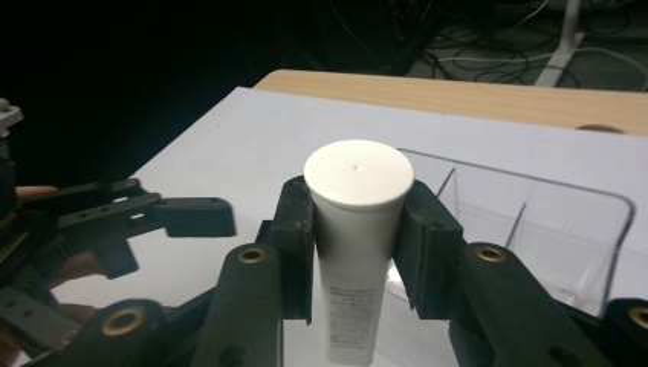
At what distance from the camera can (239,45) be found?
1.38m

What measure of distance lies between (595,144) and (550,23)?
5.733 feet

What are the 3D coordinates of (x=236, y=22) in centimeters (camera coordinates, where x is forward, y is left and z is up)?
(134.2, 35.4, 65.2)

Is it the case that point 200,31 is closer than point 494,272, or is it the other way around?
point 494,272

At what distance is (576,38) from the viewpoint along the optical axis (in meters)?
1.42

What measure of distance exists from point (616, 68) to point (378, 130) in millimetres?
1416

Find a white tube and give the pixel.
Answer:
(356,230)

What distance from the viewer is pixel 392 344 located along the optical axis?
238 mm

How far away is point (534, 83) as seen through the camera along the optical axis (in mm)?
1363

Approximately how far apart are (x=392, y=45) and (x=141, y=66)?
3.514 ft

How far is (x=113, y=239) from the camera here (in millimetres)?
177

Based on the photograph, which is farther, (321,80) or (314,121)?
(321,80)

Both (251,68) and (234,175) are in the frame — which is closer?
(234,175)

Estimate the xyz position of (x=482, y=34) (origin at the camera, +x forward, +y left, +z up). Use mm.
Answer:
(1689, -813, 760)

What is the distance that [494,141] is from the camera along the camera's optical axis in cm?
33.9

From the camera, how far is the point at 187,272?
0.35m

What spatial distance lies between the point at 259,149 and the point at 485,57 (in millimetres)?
1533

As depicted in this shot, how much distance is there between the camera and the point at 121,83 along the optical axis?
103.2 cm
